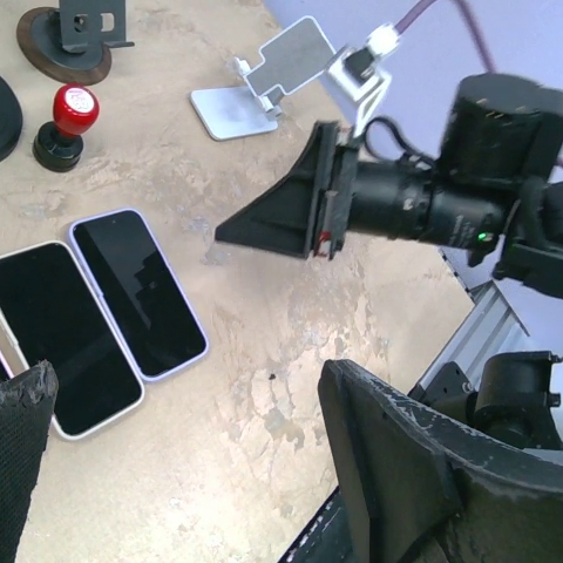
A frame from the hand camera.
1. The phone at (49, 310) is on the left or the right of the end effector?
Left
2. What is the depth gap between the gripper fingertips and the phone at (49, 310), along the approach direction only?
16.5 centimeters
